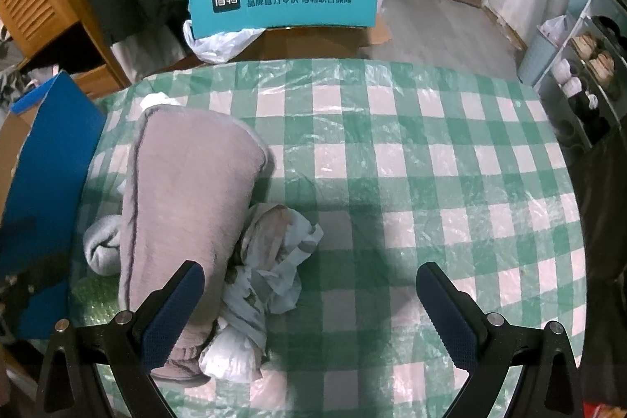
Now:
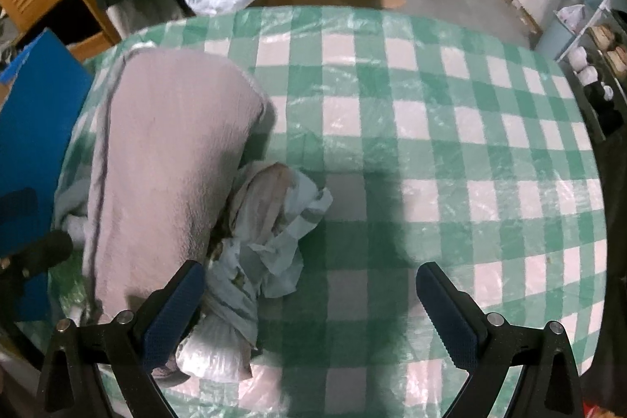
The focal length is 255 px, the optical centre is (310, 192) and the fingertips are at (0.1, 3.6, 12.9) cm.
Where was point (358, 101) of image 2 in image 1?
[344, 147]
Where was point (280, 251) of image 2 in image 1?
[282, 275]
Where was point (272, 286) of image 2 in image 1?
[277, 304]
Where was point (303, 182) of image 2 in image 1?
[299, 220]
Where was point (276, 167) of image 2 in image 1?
[278, 208]
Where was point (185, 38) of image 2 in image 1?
[192, 89]
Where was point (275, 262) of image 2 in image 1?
[279, 284]
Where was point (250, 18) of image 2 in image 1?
[249, 71]
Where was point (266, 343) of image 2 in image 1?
[273, 351]
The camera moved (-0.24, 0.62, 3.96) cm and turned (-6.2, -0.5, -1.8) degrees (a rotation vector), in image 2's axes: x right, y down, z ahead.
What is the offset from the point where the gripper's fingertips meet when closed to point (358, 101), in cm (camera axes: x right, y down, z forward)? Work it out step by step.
In image 1: (344, 147)
Lens distortion: too large to triangulate
Depth: about 20.0 cm
Right of the camera: about 3.9 cm
Down from the camera: about -7.6 cm
Offset = (right, down, depth) - fingertips = (3.9, -7.6, 20.0) - (0.1, 3.6, 12.9) = (3.8, -11.2, 7.1) cm
Between the fingers? no
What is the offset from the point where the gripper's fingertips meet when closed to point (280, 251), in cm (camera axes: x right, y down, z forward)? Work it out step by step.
In image 1: (282, 275)
Lens distortion: small
Without the rotation = (282, 275) rotated by (6.2, 0.5, 1.8) degrees = (283, 245)
Parallax in y = 245 - 251 = -6 px, too small to triangulate
Depth: about 14.4 cm
Right of the camera = (x - centre x) * depth / focal length = (280 - 310) * 14.4 / 255 = -1.7 cm
Down from the camera = (y - centre y) * depth / focal length = (251 - 192) * 14.4 / 255 = 3.3 cm
Offset = (right, down, depth) - fingertips = (-1.7, 3.3, 14.4) - (0.1, 3.6, 12.9) = (-1.8, -0.3, 1.5) cm
Between the fingers? no
